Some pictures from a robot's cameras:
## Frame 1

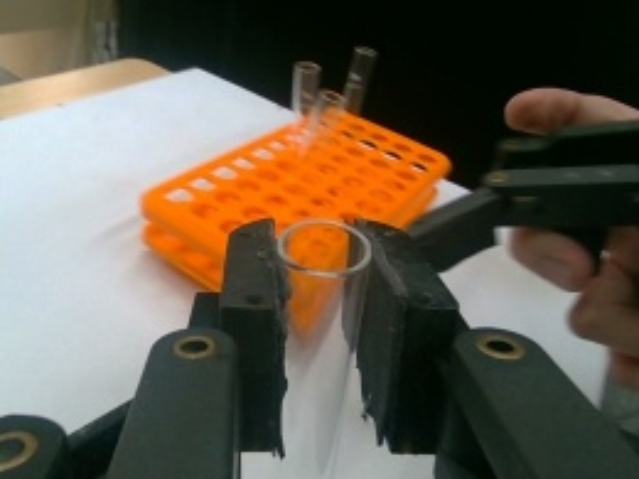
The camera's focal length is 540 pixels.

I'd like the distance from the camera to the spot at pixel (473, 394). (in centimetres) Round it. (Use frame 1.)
7
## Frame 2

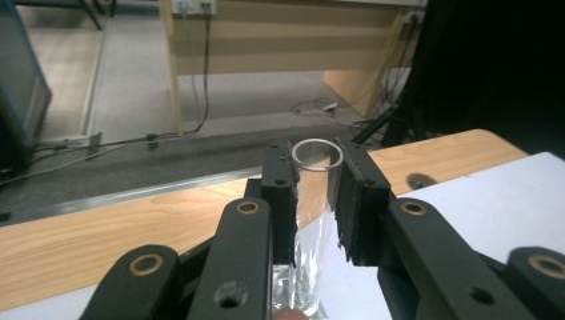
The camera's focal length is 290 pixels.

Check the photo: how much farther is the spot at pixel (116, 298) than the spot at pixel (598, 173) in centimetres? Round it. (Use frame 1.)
12
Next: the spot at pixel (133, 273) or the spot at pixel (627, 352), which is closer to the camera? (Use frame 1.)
spot at pixel (627, 352)
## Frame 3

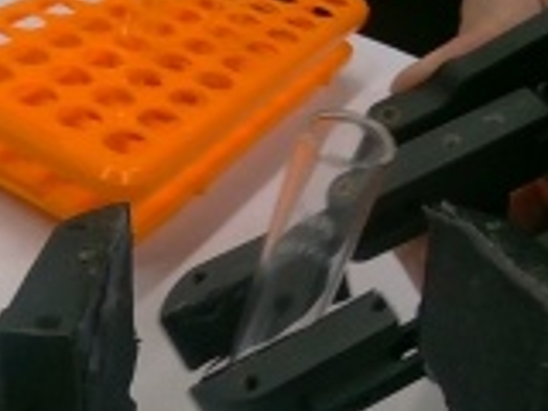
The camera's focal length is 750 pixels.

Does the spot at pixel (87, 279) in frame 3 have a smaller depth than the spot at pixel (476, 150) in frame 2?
Yes
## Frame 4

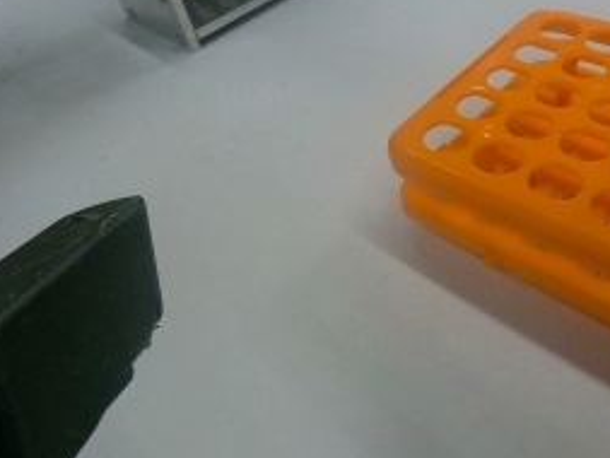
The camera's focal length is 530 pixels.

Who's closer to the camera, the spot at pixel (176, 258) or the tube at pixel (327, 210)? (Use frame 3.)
tube at pixel (327, 210)
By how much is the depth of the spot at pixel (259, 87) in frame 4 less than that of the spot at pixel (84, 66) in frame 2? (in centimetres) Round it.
175
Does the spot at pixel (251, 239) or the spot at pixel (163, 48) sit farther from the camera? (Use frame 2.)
spot at pixel (163, 48)
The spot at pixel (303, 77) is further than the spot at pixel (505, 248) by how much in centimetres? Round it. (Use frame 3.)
29
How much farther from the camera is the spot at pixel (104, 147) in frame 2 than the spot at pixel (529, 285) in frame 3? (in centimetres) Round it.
132
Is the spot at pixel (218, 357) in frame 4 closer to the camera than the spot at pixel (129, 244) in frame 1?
Yes
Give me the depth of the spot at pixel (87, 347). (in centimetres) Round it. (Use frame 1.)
27
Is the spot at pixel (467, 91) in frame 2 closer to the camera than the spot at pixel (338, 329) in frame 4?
No
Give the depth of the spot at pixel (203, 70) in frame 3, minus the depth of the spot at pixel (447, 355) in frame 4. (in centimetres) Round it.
15
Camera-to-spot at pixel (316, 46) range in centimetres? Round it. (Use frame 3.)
38
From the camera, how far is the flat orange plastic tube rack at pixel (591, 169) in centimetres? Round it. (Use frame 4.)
16
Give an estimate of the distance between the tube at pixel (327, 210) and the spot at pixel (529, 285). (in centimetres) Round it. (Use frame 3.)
5
